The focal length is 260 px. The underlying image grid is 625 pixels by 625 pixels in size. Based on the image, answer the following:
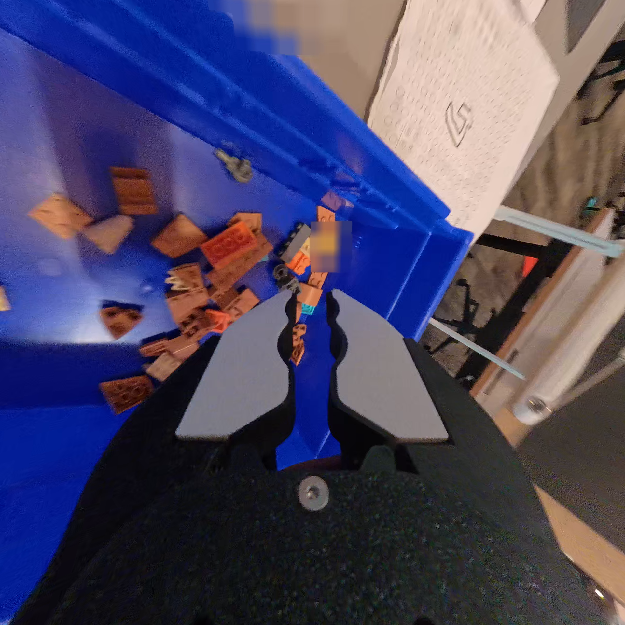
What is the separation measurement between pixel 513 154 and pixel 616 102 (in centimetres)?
349.7

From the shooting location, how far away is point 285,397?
0.237 ft

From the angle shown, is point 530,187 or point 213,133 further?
point 530,187

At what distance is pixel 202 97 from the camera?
101mm

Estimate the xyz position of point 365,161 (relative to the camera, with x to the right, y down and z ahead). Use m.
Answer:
(0.021, -0.061, 0.106)

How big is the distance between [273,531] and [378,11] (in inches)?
10.61

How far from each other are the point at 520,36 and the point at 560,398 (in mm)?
291

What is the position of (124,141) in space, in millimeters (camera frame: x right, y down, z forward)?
(-94, -85, 131)

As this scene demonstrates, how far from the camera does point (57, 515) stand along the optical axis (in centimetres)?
12.3

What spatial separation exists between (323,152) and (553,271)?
163.9cm

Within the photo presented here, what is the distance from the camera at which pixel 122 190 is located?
0.133 m

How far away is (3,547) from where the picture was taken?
108 millimetres

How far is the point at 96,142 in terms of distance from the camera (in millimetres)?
126

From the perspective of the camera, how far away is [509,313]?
1.339 meters

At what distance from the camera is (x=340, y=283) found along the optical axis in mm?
225

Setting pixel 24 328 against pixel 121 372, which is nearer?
pixel 24 328

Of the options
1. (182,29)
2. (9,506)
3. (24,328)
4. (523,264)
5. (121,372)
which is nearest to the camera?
(182,29)

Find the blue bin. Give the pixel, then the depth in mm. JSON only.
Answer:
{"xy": [389, 263], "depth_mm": 193}
